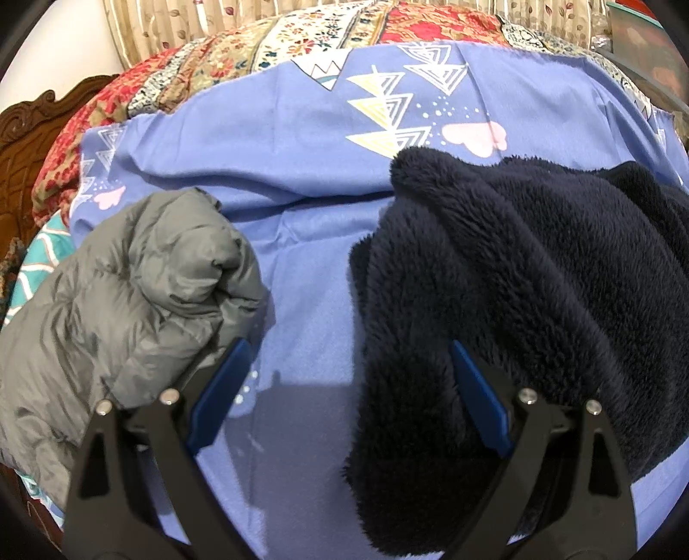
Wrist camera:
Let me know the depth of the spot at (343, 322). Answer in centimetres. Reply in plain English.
In this image, the depth of the spot at (343, 322) is roughly 20.7 centimetres.
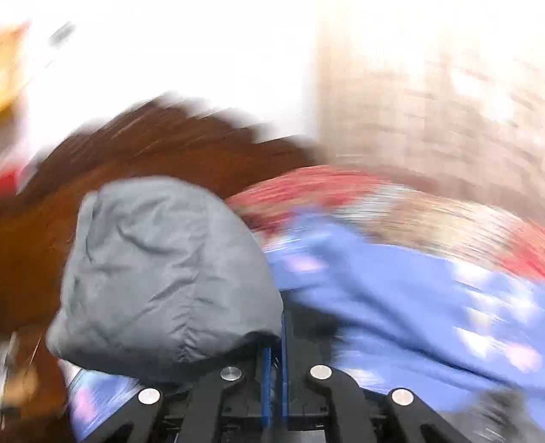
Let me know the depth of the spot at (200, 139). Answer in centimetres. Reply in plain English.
In this image, the depth of the spot at (200, 139) is roughly 91.5 centimetres.
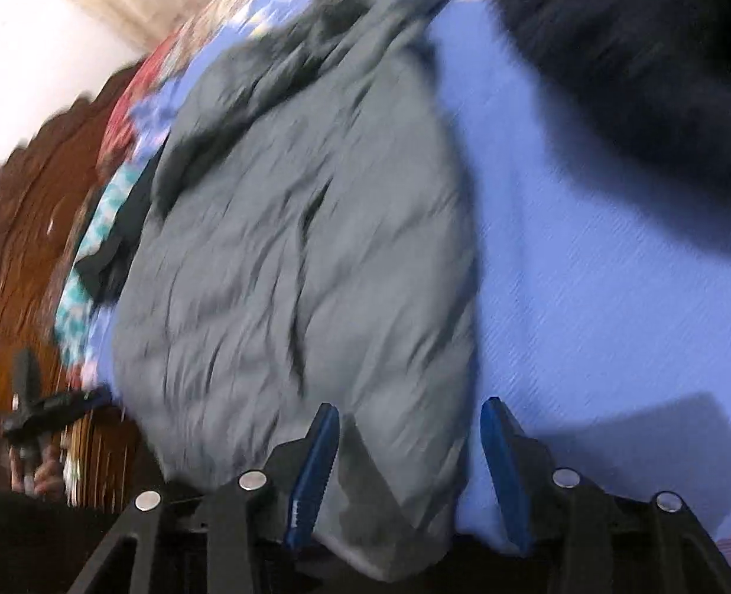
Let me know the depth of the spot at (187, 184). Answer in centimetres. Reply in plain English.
In this image, the depth of the spot at (187, 184) is roughly 41.9 centimetres.
